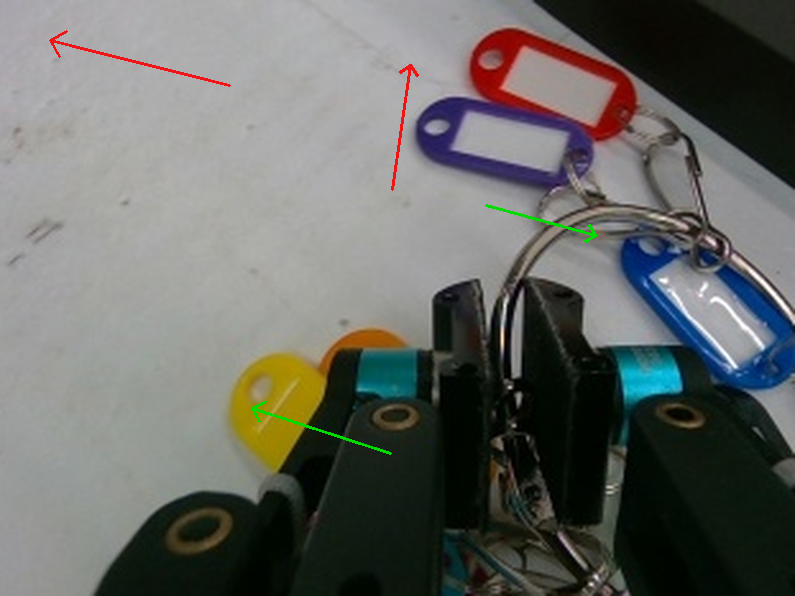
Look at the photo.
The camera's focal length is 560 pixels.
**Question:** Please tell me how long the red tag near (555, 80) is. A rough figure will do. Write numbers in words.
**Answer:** five centimetres

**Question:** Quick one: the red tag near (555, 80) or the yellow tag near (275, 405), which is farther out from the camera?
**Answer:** the red tag

